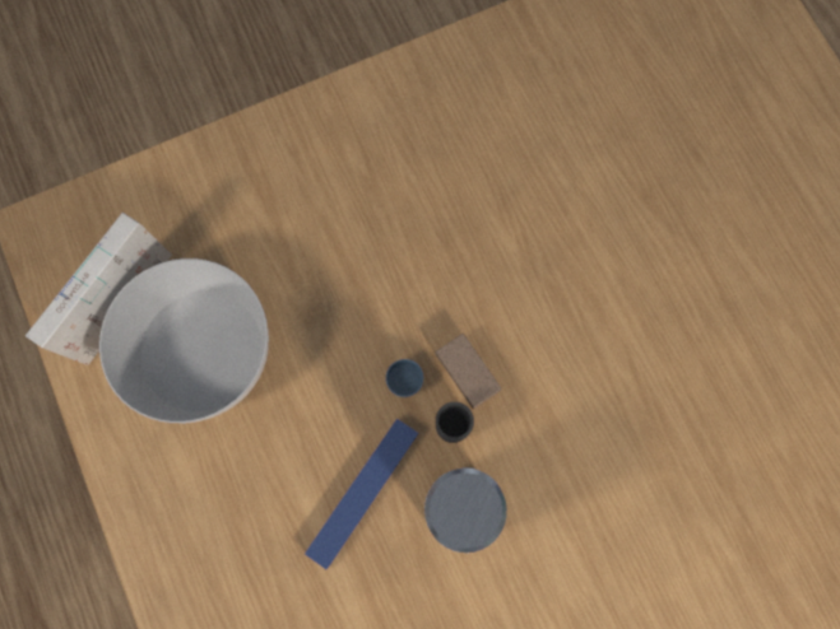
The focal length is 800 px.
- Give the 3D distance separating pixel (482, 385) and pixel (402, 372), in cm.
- ~8.0 centimeters
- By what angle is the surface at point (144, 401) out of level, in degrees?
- ~74°
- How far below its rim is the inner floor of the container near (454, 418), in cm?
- ~4.4 centimeters
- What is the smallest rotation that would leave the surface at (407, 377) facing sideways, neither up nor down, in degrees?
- ~90°
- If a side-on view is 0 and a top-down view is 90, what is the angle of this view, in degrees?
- ~77°
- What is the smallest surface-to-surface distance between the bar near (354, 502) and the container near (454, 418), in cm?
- ~1.7 centimeters
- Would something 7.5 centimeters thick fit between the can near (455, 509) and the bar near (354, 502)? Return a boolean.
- false
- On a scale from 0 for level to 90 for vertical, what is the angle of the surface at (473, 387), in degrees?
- ~0°
